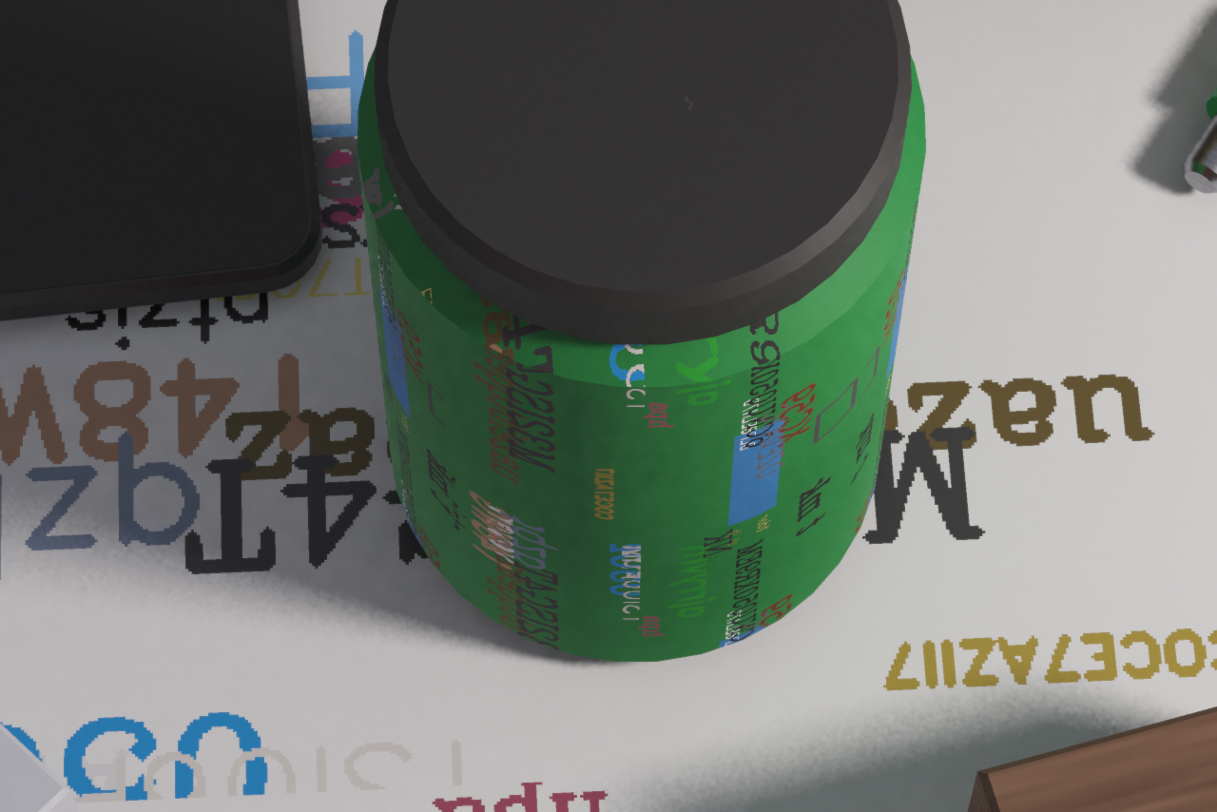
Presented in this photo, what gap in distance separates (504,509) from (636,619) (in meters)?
0.04

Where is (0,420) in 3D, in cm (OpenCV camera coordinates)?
(-10.2, 0.2, 72.8)

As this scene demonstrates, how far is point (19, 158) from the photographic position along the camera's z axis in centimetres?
73.9

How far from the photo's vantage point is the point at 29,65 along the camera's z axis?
74.6cm

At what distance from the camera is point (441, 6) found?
0.61 metres

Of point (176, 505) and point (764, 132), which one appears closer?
point (764, 132)

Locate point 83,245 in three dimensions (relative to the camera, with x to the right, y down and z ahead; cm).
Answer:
(-8.9, -2.7, 73.2)

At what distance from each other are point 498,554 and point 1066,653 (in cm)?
10.0

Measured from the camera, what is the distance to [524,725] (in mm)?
706

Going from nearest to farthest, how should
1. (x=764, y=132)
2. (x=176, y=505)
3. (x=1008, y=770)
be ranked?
(x=764, y=132), (x=1008, y=770), (x=176, y=505)

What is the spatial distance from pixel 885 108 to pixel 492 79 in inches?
2.16

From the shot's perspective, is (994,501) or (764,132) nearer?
(764,132)

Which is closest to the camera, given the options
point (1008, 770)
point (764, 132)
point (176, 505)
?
point (764, 132)

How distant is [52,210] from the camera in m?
0.73

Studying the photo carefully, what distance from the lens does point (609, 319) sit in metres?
0.59

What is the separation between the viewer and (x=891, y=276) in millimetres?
622

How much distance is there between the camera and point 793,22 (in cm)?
60.6

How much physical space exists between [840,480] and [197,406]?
0.12 metres

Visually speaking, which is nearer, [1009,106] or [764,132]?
[764,132]

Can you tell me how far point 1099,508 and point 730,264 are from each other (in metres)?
0.15

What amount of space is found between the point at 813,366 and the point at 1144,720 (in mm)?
120

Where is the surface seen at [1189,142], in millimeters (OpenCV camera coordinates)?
(101, -46, 750)

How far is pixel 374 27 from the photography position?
759 millimetres
